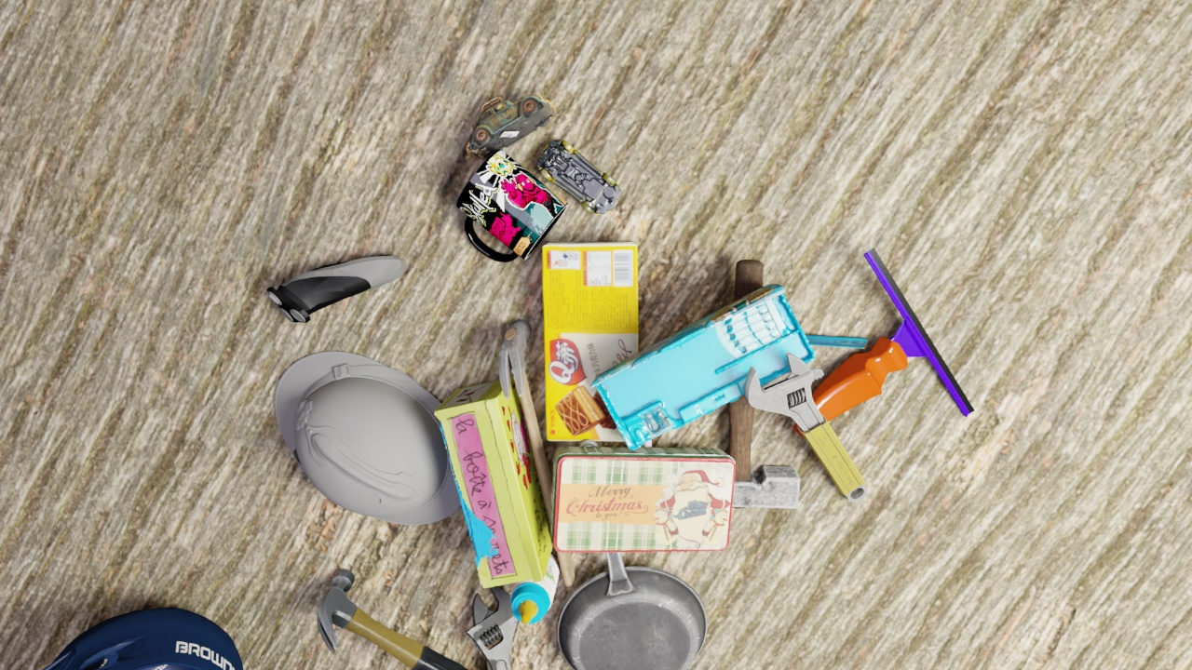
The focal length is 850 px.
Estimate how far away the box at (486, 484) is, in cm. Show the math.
Opposite edges: (471, 385), (524, 582)
True size ~ 23.9 cm
Size in the image = sqrt((524 - 471)**2 + (582 - 385)**2) = 204 px
Distance from the camera = focal length * true size / size in the image = 850 * 23.9 / 204 = 99.6 cm
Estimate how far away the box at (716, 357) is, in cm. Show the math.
Opposite edges: (611, 417), (796, 318)
True size ~ 22.0 cm
Size in the image = sqrt((796 - 611)**2 + (417 - 318)**2) = 210 px
Distance from the camera = focal length * true size / size in the image = 850 * 22.0 / 210 = 89.0 cm
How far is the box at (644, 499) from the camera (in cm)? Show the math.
Opposite edges: (553, 499), (733, 499)
True size ~ 20.3 cm
Size in the image = 733 - 553 = 180 px
Distance from the camera = focal length * true size / size in the image = 850 * 20.3 / 180 = 95.9 cm
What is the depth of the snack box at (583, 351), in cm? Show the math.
Opposite edges: (590, 243), (590, 439)
True size ~ 22.9 cm
Size in the image = 439 - 243 = 196 px
Distance from the camera = focal length * true size / size in the image = 850 * 22.9 / 196 = 99.3 cm
